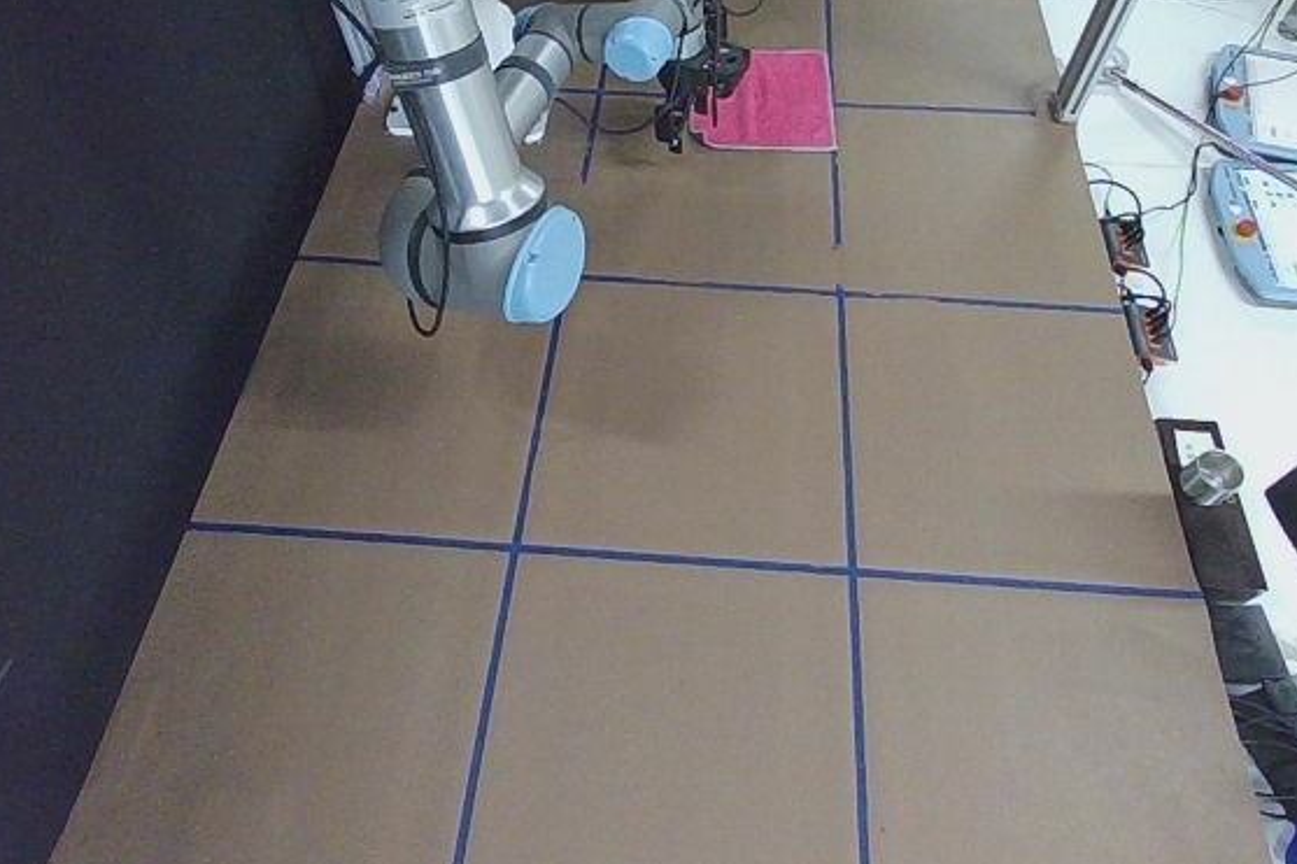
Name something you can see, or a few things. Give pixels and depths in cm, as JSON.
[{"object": "black tray under cup", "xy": [1225, 555], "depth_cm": 105.5}, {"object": "silver metal cup", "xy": [1212, 476], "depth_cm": 108.3}]
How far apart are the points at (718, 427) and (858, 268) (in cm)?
33.5
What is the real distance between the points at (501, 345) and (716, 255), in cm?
33.7
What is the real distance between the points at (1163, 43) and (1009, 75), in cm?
45.5
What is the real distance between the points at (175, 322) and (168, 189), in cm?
17.7
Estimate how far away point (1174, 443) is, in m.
1.130
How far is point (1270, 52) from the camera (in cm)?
169.7
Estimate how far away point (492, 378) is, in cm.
115.3
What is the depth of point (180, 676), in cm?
94.0
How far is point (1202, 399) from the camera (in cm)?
125.5
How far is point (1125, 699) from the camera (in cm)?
92.4
